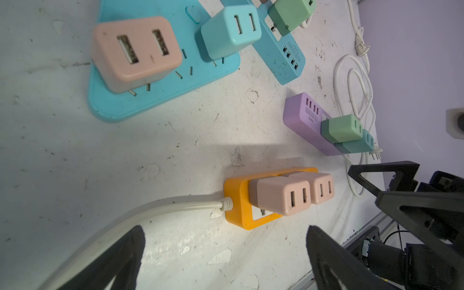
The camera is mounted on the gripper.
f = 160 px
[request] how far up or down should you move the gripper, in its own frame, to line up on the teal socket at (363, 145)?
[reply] Down 4 cm.
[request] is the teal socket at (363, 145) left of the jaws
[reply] no
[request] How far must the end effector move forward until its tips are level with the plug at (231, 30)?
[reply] Roughly 8 cm.
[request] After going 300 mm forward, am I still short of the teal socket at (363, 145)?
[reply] no
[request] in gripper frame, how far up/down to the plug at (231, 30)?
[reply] Up 10 cm.
